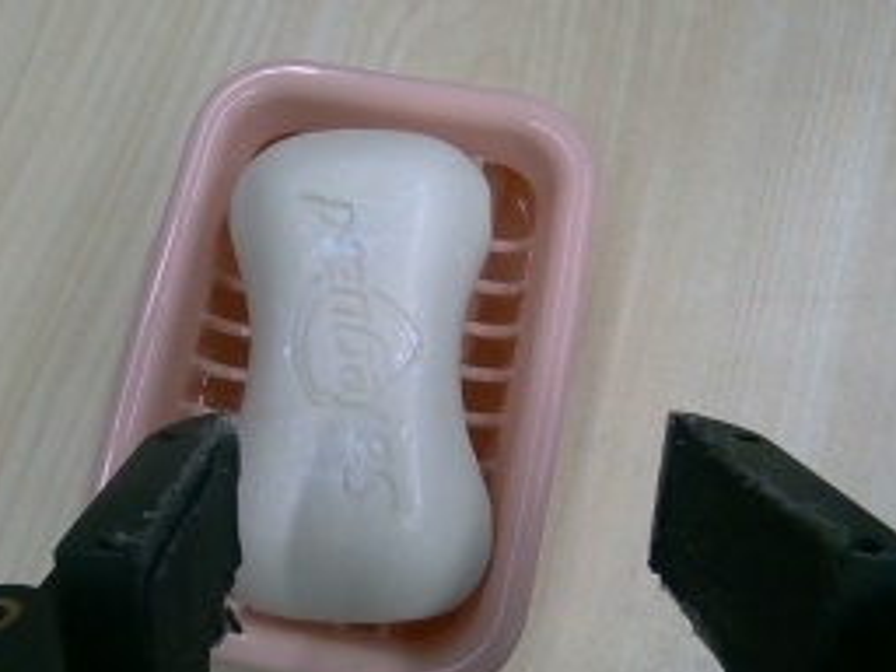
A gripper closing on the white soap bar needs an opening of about four centimetres.
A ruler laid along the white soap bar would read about nine centimetres.
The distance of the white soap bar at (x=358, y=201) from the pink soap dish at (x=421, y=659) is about eight centimetres.
